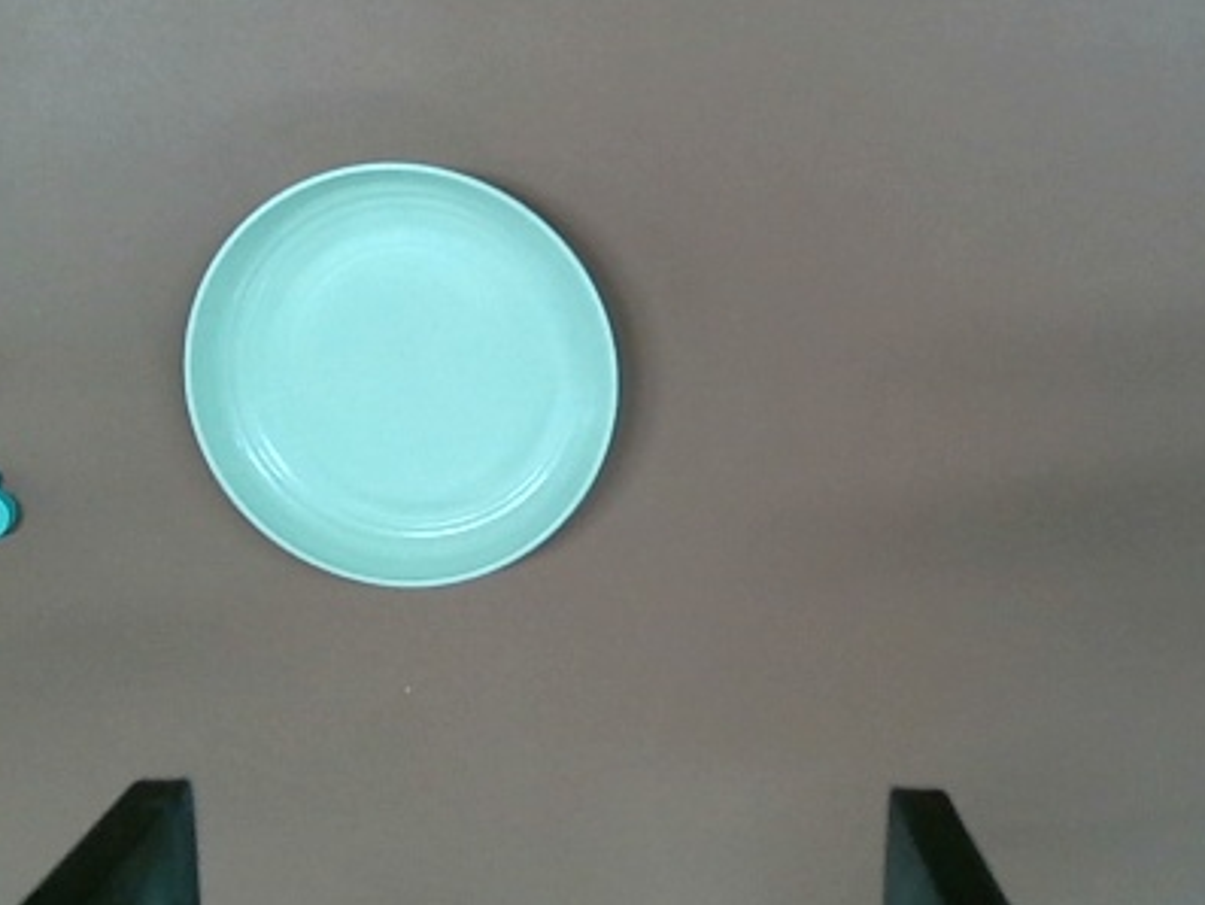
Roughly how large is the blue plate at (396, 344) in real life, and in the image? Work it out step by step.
True span ~ 19.8 cm
Opposite edges: (186, 375), (617, 375)
Apparent span = 617 - 186 = 431 px
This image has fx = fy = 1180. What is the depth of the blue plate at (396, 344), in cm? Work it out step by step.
Distance = focal length * true span / apparent span = 1180 * 19.8 / 431 = 54.2 cm
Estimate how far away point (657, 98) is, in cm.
53.2
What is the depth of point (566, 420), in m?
0.56
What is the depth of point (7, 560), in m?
0.59
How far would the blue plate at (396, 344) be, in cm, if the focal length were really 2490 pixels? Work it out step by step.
Distance = focal length * true span / apparent span = 2490 * 19.8 / 431 = 114.4 cm
